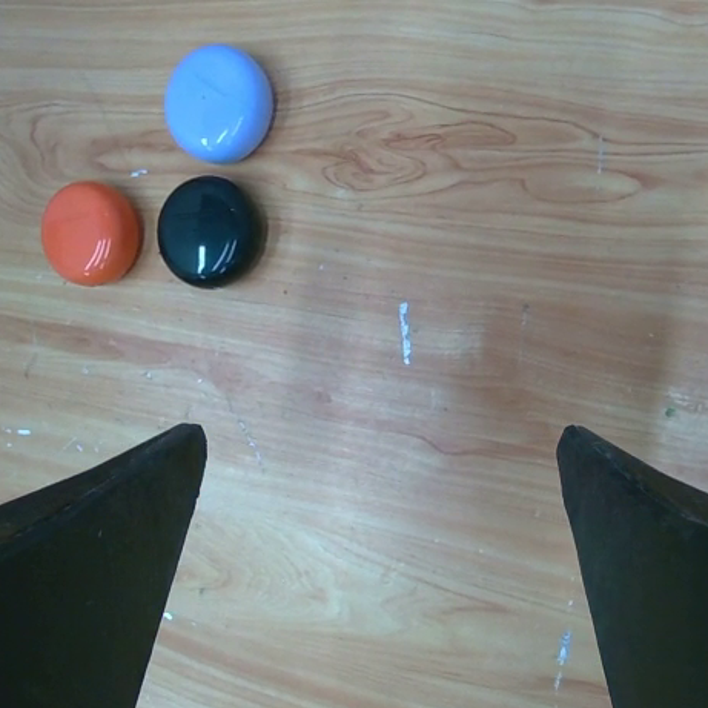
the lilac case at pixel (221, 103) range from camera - 25.0 cm
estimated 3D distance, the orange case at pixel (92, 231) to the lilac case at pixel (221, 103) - 8.5 cm
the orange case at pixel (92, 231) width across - 4.9 cm
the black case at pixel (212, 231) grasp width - 4.7 cm
